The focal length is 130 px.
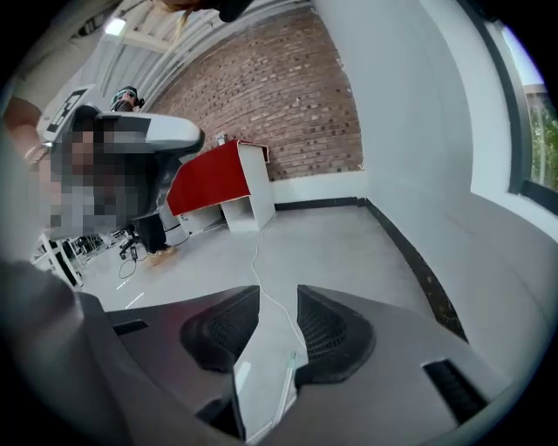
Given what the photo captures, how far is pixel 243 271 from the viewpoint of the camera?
0.664 metres

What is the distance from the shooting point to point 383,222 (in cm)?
72.6

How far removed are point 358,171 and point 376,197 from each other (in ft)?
1.319

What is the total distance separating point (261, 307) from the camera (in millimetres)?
449

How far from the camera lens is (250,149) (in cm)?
101.1

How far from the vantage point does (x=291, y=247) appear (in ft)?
2.569

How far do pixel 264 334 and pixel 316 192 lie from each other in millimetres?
1244

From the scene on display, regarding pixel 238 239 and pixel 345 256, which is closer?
pixel 345 256

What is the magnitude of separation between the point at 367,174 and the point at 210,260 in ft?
4.721

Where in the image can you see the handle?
(286, 390)

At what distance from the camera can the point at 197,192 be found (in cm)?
105.5

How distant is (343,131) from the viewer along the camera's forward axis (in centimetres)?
102.0

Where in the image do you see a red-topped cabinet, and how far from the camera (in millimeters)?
(220, 179), 936 millimeters

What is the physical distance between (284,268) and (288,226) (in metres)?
0.495

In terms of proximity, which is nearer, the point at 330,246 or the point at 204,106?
the point at 330,246

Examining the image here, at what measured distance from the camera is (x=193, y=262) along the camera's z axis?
821 millimetres

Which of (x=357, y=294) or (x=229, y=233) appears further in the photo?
(x=229, y=233)

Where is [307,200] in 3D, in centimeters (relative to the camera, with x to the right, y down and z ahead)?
(32.5, -18.1, 136.4)

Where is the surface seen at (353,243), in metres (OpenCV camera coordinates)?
(0.438, 0.145, 0.684)
